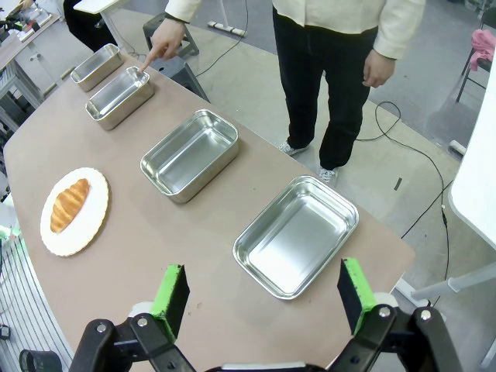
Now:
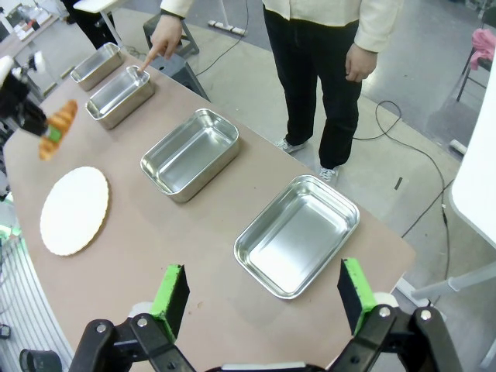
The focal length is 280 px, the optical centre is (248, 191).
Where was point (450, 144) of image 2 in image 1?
[450, 145]
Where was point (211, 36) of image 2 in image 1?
[211, 37]
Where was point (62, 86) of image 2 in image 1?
[62, 87]
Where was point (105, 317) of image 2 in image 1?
[106, 317]
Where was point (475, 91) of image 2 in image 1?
[475, 91]
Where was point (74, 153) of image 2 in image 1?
[74, 153]
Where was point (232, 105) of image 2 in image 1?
[232, 106]
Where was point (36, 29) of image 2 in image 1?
[35, 30]
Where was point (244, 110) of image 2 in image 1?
[244, 111]
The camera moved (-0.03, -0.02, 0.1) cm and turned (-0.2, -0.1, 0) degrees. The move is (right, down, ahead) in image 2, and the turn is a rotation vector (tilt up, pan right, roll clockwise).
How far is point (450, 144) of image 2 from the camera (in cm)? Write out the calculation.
In image 1: (450, 145)
Lens distortion: too large to triangulate
Depth by eye ≈ 140.9 cm
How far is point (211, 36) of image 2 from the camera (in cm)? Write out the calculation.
In image 1: (211, 37)
Lens distortion: too large to triangulate
Depth by eye ≈ 234.3 cm
